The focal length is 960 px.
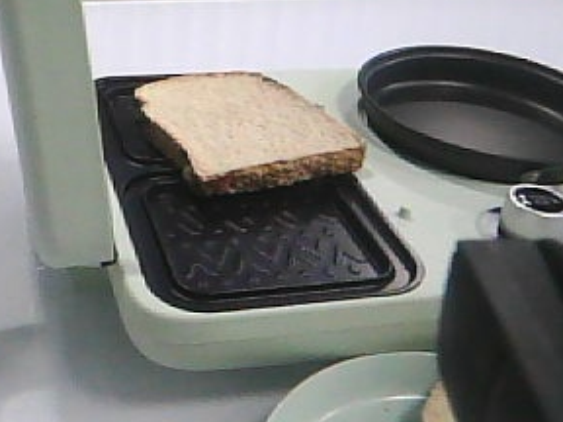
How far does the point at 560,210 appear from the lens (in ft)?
1.659

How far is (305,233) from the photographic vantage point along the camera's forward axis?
1.644 feet

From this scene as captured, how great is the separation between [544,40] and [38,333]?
2.104ft

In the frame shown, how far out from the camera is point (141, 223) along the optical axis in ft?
1.589

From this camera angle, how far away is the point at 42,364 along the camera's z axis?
472 millimetres

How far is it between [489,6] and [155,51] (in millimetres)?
397

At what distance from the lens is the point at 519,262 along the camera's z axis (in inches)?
4.15

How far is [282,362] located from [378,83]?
0.249 meters

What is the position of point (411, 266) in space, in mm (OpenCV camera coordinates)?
(62, 26, 479)

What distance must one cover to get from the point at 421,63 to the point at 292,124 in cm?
15.3

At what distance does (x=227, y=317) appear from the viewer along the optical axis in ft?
1.410

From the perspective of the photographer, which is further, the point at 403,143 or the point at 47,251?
the point at 403,143

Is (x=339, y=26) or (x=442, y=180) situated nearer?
(x=442, y=180)

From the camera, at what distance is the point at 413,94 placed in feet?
2.168

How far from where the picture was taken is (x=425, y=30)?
943 mm

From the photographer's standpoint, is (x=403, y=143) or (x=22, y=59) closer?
(x=22, y=59)

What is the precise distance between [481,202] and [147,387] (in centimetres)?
20.7

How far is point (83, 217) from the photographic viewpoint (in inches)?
14.87

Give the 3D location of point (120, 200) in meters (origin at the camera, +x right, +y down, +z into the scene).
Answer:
(-0.083, -0.005, 0.495)

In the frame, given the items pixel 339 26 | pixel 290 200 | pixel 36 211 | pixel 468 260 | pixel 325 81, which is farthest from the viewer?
pixel 339 26

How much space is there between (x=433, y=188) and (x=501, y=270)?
0.447m

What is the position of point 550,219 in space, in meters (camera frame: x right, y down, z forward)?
(0.132, 0.003, 0.498)

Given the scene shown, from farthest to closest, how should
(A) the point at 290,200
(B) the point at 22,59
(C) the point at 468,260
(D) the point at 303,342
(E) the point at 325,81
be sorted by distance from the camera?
(E) the point at 325,81, (A) the point at 290,200, (D) the point at 303,342, (B) the point at 22,59, (C) the point at 468,260
